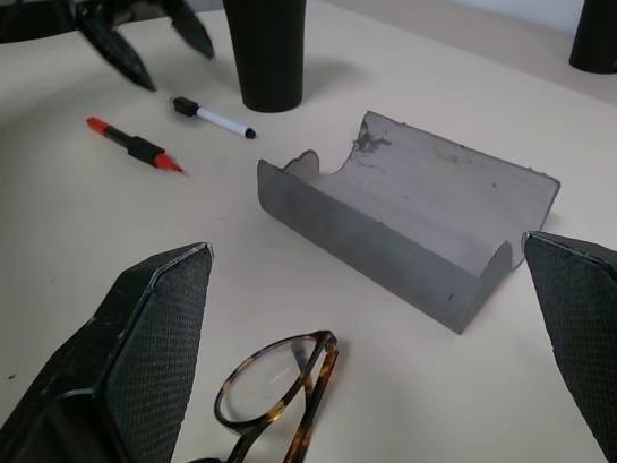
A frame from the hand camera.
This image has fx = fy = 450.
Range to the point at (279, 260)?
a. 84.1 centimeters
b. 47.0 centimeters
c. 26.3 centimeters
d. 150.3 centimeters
c
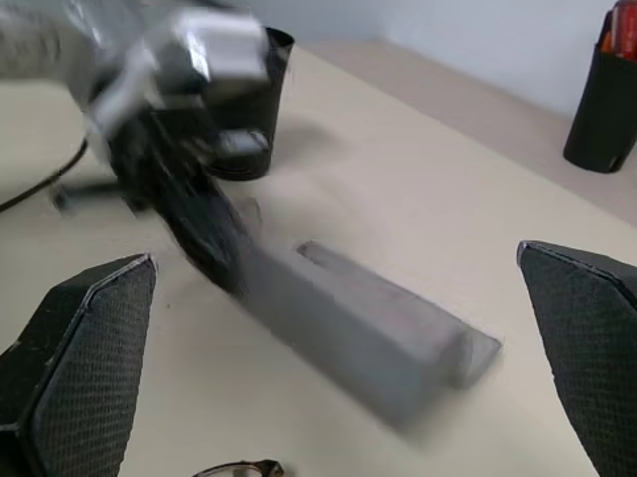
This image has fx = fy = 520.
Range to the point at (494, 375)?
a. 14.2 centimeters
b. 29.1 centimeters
b
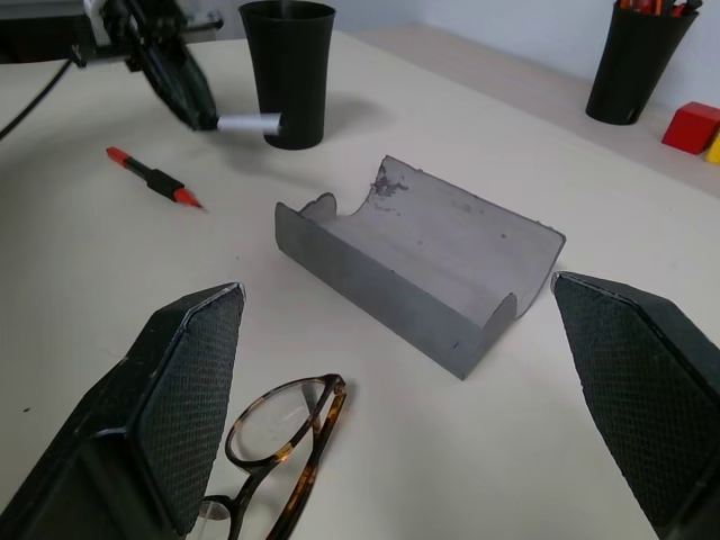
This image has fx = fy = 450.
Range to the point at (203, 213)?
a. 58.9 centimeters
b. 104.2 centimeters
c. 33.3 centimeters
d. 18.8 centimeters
c
